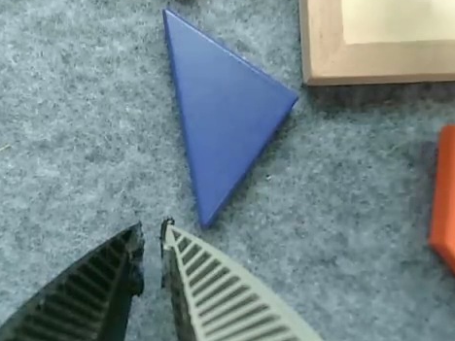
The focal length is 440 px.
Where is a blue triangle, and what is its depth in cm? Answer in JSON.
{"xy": [235, 107], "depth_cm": 12.6}
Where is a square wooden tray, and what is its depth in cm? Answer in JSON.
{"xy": [384, 19], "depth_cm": 13.2}
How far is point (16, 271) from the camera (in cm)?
13.5
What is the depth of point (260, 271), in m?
0.132
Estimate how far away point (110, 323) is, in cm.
9.3
